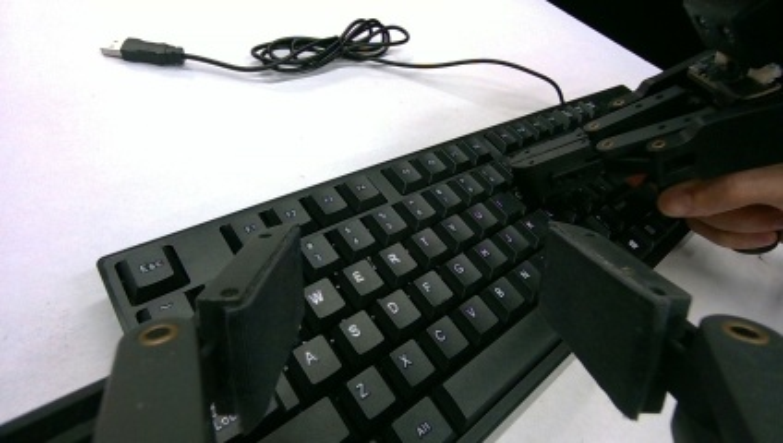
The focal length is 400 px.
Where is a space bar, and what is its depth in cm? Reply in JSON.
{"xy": [473, 388], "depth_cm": 14.3}
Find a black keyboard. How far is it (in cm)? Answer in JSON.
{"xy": [427, 349], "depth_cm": 15.2}
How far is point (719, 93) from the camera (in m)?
0.175
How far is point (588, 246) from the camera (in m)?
0.085
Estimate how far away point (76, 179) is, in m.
0.180
